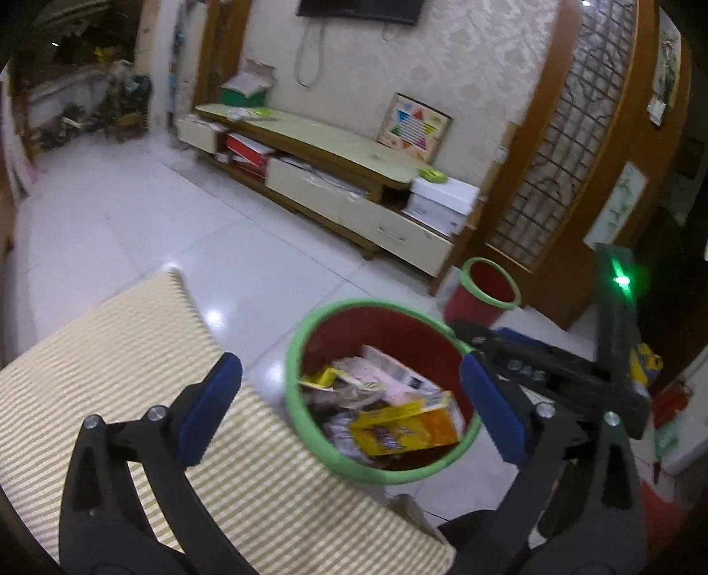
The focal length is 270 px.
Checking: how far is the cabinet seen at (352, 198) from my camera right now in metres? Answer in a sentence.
I'd estimate 1.110 meters.
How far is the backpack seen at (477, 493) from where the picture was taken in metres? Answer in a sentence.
I can't answer that: there isn't a backpack in the photo.
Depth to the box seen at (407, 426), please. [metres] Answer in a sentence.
The depth is 0.273 meters.
